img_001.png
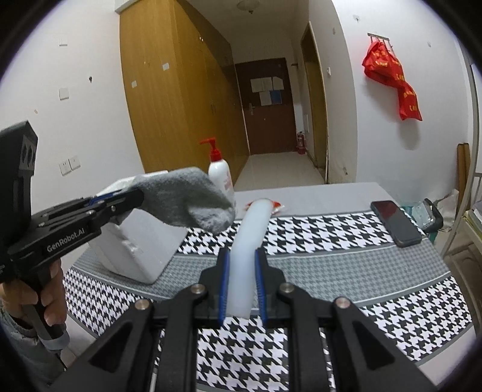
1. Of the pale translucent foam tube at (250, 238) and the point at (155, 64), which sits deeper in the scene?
The point at (155, 64)
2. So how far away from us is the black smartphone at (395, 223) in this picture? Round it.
30 cm
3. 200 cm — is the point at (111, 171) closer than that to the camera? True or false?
True
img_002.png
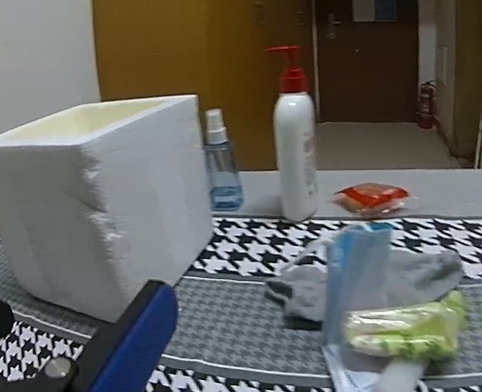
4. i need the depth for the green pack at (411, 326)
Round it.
22 cm
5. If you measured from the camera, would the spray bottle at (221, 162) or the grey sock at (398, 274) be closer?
The grey sock
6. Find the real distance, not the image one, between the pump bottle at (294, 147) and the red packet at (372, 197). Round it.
11 cm
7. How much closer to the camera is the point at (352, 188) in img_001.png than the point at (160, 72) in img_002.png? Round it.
108 cm
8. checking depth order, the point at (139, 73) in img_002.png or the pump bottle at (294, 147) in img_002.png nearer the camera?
The pump bottle at (294, 147) in img_002.png
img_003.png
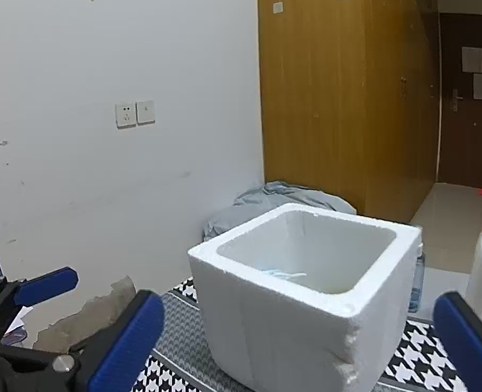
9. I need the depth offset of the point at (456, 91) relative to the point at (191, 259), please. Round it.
264 cm
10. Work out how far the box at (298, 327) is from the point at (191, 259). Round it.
13 cm
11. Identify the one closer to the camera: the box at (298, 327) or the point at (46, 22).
The box at (298, 327)
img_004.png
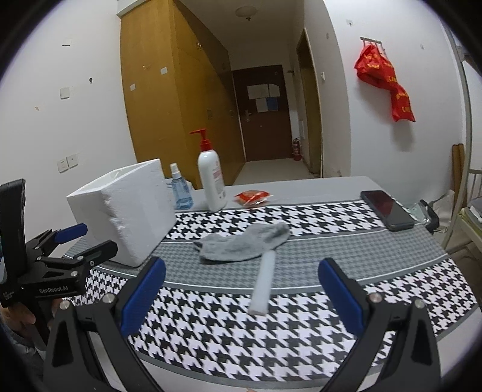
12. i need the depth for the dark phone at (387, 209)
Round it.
31 cm
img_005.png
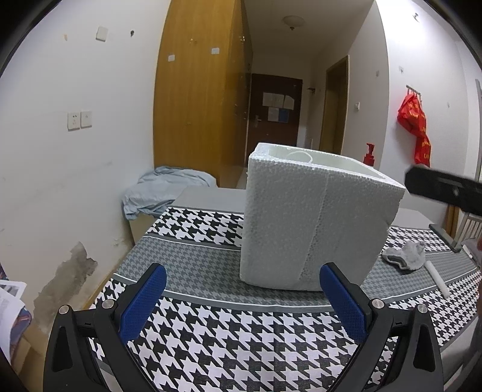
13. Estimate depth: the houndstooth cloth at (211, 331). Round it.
17 cm
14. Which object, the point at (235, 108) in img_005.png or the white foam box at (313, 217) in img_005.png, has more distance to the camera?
The point at (235, 108) in img_005.png
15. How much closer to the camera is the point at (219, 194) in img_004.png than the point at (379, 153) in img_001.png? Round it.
61 cm
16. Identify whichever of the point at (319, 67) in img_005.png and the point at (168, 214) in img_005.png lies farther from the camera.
The point at (319, 67) in img_005.png
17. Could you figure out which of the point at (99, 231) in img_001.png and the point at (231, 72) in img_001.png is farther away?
The point at (231, 72) in img_001.png
